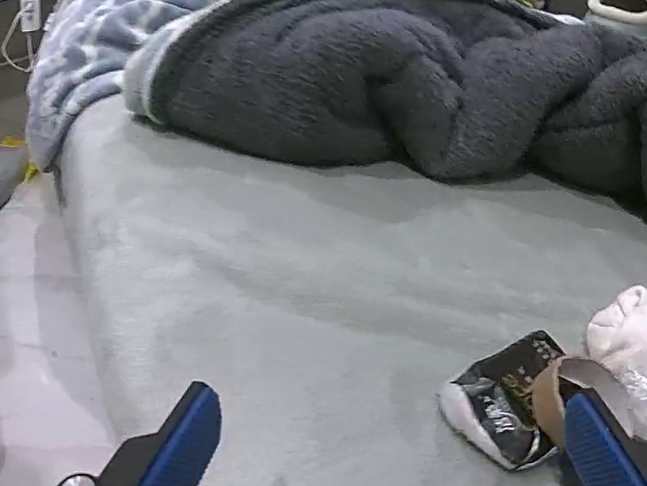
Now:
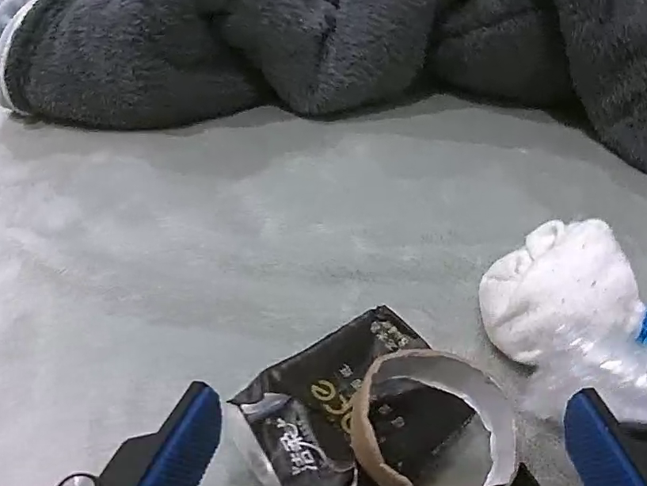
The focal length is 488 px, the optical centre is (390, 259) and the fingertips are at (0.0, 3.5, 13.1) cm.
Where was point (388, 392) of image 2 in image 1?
[555, 383]
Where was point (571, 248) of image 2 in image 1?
out of view
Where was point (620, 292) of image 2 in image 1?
out of view
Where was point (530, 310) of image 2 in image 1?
[625, 347]
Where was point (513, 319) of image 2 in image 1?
[614, 353]
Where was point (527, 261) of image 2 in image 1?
[621, 313]
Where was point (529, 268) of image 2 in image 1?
[623, 318]
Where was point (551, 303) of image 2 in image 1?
[639, 343]
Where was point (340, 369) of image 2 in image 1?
[518, 368]
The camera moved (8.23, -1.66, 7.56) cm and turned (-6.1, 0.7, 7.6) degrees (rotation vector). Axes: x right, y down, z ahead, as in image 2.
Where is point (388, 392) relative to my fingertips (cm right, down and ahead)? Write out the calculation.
Match in image 1: (555, 383)
Lens distortion: too large to triangulate
Estimated depth ~ 15.6 cm
Right of the camera ~ -0.1 cm
Down from the camera ~ 4.4 cm
Offset = (right, down, depth) - fingertips = (-0.1, 4.4, 15.6) - (0.0, 3.5, 13.1) = (-0.1, 0.9, 2.5) cm
If I closed now, would that point be between the fingertips? no
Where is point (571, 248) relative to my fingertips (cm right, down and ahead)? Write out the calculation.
Match in image 1: out of view, so can't triangulate
Estimated depth ~ 17.6 cm
Right of the camera ~ 6.9 cm
Down from the camera ~ -0.4 cm
Offset = (right, down, depth) - fingertips = (6.9, -0.4, 17.6) - (0.0, 3.5, 13.1) = (6.9, -3.9, 4.5) cm
If I closed now, would that point be between the fingertips? no
